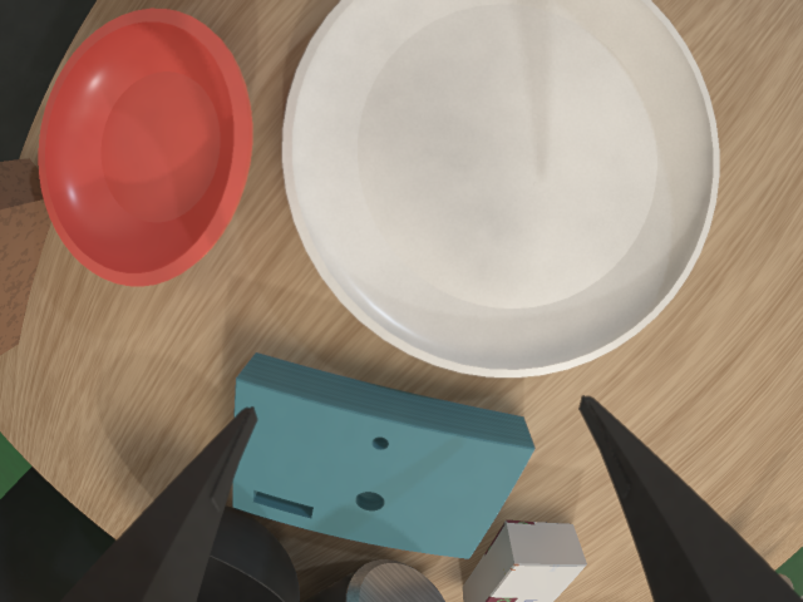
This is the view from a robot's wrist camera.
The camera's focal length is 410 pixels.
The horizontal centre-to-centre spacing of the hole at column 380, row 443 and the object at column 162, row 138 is 12.9 cm.
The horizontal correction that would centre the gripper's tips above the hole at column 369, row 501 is 6.1 cm.
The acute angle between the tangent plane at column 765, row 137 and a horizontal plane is 0 deg.
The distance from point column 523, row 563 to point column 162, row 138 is 22.1 cm.
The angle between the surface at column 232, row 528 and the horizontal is 72 deg.
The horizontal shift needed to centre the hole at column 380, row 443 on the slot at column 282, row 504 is 5.6 cm.
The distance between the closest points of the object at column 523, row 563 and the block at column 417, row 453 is 1.7 cm.
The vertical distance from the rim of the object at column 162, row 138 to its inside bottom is 1.8 cm.
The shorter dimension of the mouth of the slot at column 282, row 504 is 0.8 cm.
